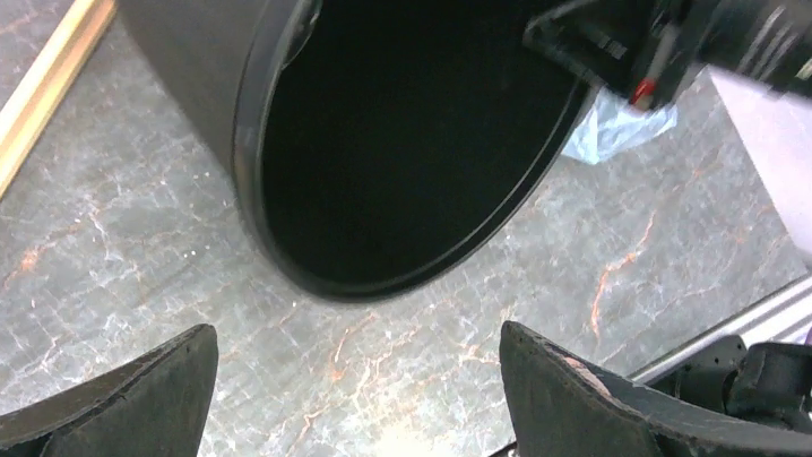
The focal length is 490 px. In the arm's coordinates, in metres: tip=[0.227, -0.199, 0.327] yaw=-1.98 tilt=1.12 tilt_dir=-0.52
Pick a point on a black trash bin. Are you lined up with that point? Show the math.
Black trash bin: pixel (380, 113)
Spot straight below the gripper: (280, 367)
Error right in the image ~ 0.055 m
Error up in the image ~ 0.175 m
Image right, in the arm's axes = (cos(yaw), sin(yaw)) = (cos(-1.98), sin(-1.98)) = (-0.398, -0.917)
Image up, in the arm's axes = (-sin(yaw), cos(yaw)) = (0.917, -0.398)
Move = error right * image right + error up * image up = 0.055 * (-0.398, -0.917) + 0.175 * (0.917, -0.398) = (0.139, -0.120) m
Target = tip + move = (0.227, -0.199) + (0.139, -0.120) = (0.366, -0.319) m
Distance to move = sqrt(0.139**2 + (-0.120)**2) = 0.184 m
Lined up (within 0.02 m)? 0.184 >= 0.02, so no
